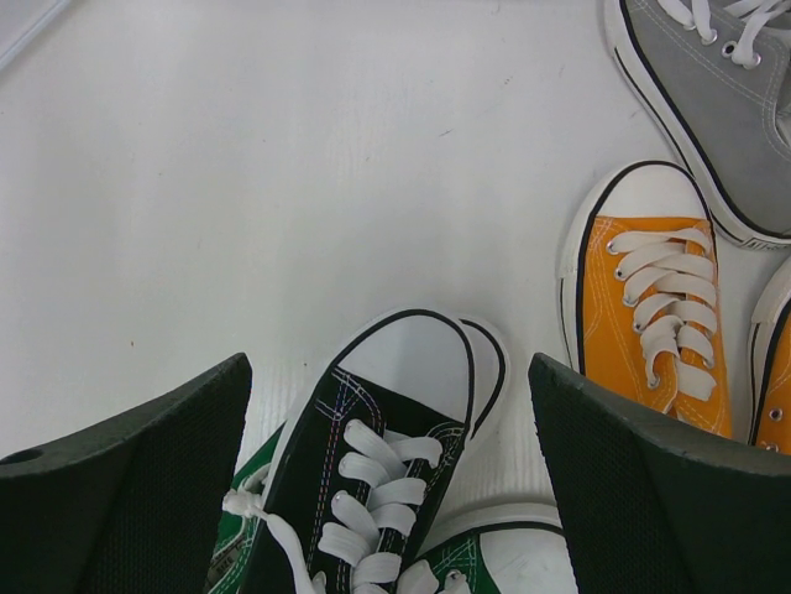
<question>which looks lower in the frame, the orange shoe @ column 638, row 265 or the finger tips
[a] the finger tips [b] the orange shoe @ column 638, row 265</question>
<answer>[a]</answer>
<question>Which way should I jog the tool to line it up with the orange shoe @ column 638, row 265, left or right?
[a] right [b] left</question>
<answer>[a]</answer>
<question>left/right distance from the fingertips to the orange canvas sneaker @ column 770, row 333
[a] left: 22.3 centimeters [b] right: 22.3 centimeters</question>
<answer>[b]</answer>
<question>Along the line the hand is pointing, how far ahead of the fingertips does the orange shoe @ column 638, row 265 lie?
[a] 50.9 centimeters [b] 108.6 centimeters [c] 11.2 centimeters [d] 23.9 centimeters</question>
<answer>[c]</answer>
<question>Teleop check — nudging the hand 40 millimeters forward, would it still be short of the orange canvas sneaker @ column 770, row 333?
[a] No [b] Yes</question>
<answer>[b]</answer>
